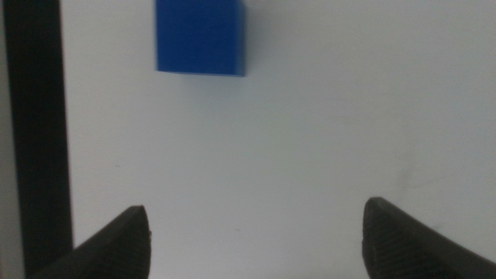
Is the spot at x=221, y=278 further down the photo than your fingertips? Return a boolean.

true

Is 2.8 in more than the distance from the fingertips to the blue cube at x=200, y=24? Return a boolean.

false

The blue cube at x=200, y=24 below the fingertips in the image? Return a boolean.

false

